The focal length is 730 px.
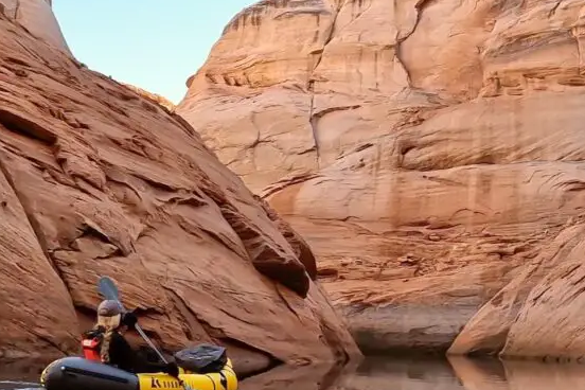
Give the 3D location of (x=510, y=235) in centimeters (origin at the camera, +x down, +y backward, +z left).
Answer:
(118, -2106, -631)

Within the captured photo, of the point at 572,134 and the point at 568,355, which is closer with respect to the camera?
the point at 568,355

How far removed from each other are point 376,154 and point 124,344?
58.5ft

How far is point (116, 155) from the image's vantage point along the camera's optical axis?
11710 millimetres

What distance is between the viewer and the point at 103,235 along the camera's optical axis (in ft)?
31.8

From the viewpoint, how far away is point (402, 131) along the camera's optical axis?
24715mm

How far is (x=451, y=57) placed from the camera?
30.1 m

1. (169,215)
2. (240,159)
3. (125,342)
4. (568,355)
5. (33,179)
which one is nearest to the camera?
(125,342)

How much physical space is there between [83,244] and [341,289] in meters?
13.0

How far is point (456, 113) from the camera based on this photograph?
24.1 meters

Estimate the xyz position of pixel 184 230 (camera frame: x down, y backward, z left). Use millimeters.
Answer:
(567, -11690, 1704)

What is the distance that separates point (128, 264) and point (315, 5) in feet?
85.9

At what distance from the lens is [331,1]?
112ft

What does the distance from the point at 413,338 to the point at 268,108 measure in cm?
1363

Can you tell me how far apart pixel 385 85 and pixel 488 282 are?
13217 millimetres

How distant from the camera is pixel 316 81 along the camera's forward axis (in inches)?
1247

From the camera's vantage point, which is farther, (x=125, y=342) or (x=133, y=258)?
(x=133, y=258)

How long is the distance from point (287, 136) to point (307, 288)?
619 inches

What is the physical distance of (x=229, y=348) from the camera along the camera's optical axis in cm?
1092

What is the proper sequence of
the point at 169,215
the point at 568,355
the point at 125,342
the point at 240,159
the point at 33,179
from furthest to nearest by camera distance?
the point at 240,159
the point at 568,355
the point at 169,215
the point at 33,179
the point at 125,342

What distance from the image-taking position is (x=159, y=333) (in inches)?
382

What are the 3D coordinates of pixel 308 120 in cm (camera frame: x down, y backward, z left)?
(-300, -2956, -67)
